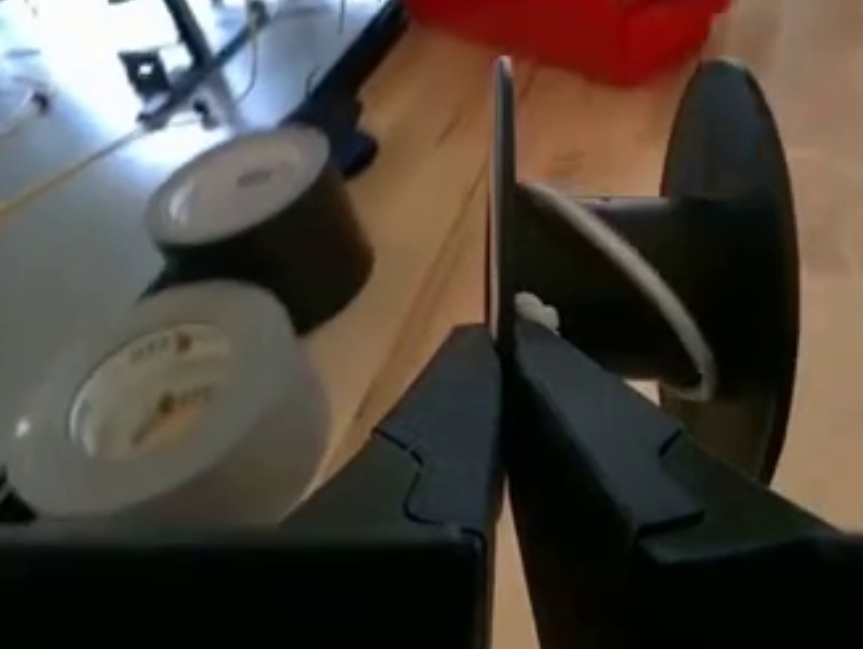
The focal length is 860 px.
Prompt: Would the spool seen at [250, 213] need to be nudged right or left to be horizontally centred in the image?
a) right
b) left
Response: a)

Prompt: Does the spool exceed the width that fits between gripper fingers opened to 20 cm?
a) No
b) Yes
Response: a)

